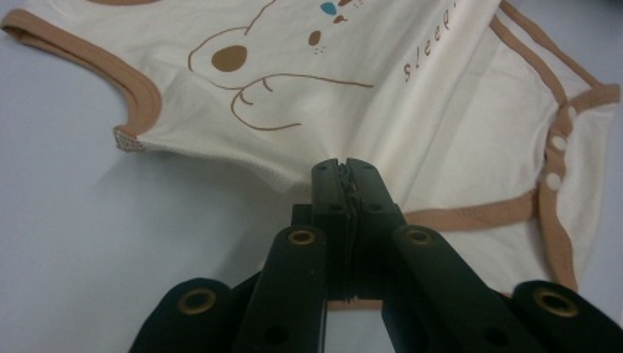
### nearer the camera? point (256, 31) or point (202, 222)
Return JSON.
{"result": "point (202, 222)"}

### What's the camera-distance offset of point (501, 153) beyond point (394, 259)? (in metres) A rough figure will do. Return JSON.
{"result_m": 0.11}

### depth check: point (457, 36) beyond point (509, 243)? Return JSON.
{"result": true}

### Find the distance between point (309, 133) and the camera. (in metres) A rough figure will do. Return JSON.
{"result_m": 0.16}

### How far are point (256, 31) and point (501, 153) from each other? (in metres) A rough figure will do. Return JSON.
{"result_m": 0.16}

